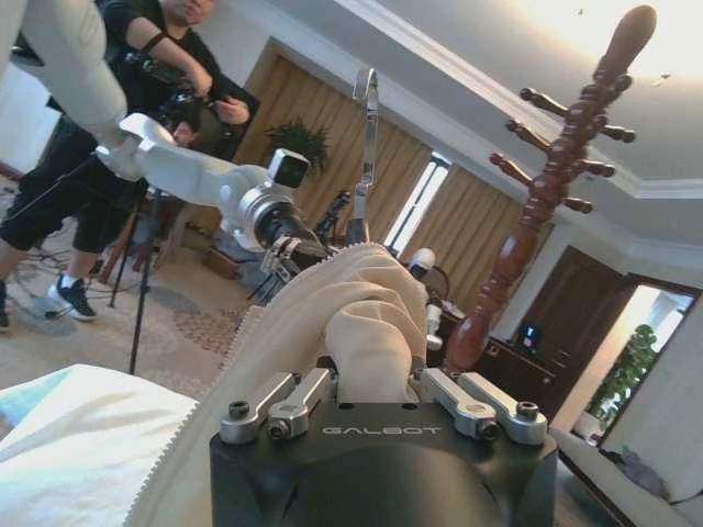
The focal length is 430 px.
Tell me the distance from the camera to the spot at pixel [508, 253].
Approx. 1.00 m
Judging by depth only, is the spot at pixel [381, 194] nearer to the viewer than the spot at pixel [248, 63]? Answer yes or no.
No
Estimate the real-world distance between the spot at pixel [363, 40] and the spot at pixel [620, 301].
Approx. 3.82 m
